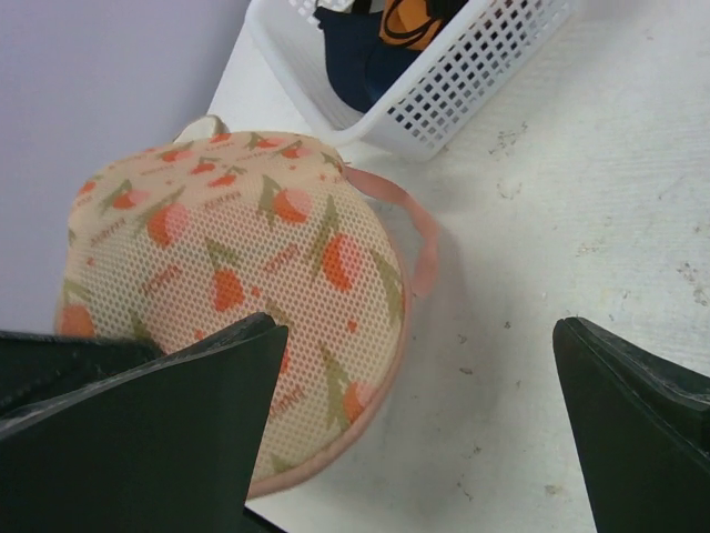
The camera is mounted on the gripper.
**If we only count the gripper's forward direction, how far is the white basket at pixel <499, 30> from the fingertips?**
About 27.5 cm.

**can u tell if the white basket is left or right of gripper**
Right.

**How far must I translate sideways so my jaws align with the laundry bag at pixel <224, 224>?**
10.9 cm to the left.

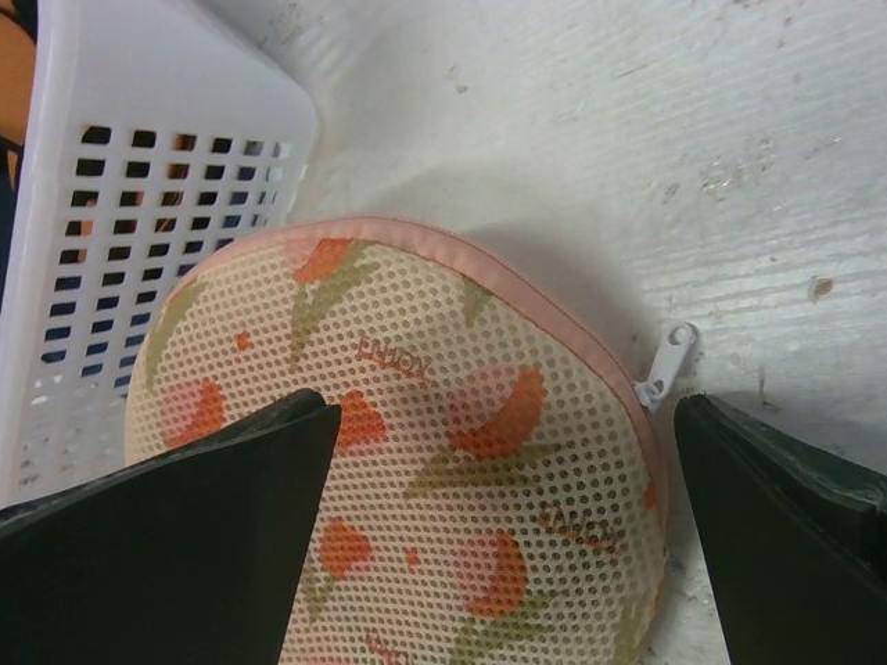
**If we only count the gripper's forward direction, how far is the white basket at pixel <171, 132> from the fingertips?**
About 8.5 cm.

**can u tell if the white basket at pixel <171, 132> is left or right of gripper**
Left.

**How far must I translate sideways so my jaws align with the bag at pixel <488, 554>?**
0.4 cm to the left.

